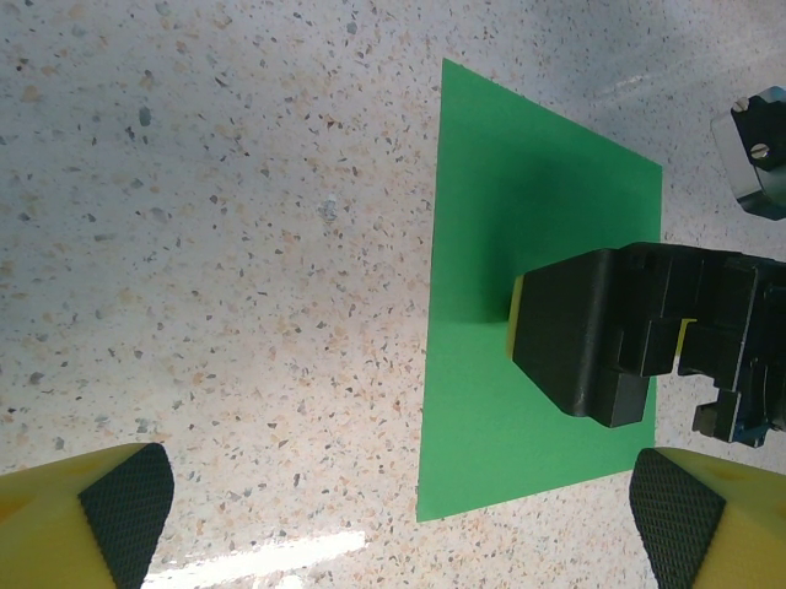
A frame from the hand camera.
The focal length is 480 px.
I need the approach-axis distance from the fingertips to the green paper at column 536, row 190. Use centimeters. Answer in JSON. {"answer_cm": 17}
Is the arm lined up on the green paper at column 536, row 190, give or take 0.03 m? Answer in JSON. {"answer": false}
